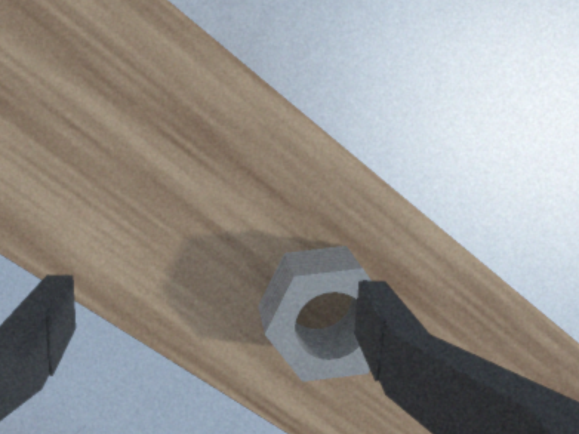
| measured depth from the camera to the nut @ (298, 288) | 0.184 m |
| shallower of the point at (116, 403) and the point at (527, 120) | the point at (116, 403) |
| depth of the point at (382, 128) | 1.045 m |
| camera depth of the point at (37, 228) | 0.185 m |
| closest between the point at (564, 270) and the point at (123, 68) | the point at (123, 68) |
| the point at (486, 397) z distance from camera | 0.093 m |
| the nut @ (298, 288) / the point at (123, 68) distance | 0.090 m |
